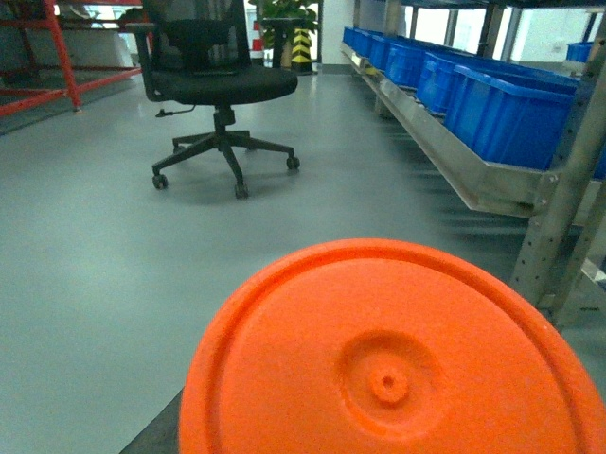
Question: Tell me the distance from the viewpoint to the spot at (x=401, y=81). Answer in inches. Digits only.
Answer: 64.5

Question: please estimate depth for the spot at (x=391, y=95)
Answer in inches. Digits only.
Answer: 64.0

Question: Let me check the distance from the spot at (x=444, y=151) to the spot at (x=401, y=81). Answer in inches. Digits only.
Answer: 30.4

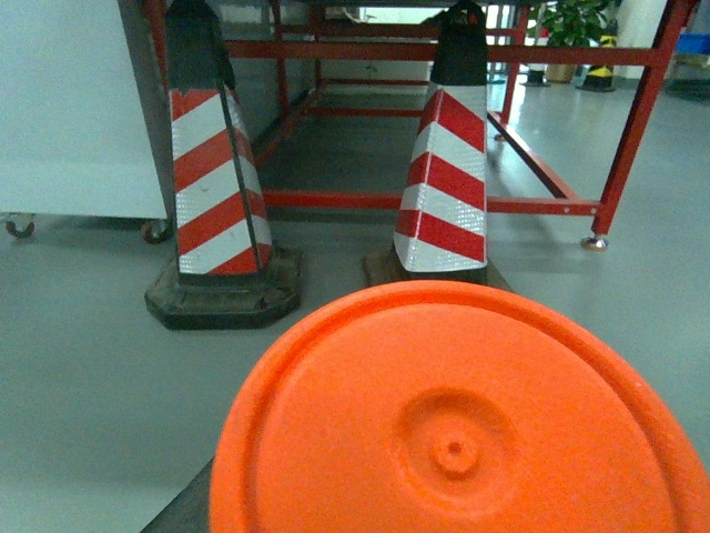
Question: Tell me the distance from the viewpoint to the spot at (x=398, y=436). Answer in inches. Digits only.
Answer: 3.4

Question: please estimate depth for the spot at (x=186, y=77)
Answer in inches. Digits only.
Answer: 33.8

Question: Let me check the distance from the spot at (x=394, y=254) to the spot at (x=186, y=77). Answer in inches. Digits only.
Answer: 25.6

